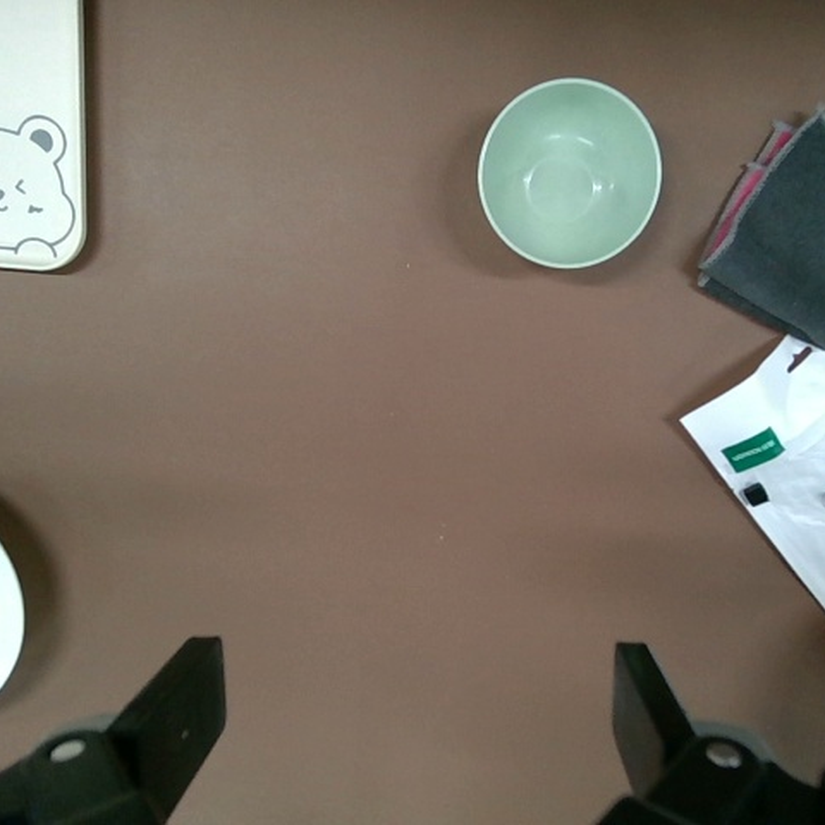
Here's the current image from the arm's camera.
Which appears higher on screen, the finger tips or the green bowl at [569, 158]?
the green bowl at [569, 158]
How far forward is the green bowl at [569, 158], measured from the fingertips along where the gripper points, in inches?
approximately 13.3 in
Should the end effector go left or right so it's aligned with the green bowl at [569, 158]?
right
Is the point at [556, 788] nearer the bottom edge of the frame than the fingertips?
yes
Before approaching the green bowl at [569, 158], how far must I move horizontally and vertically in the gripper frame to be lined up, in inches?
3.4 in to the right, 8.1 in up
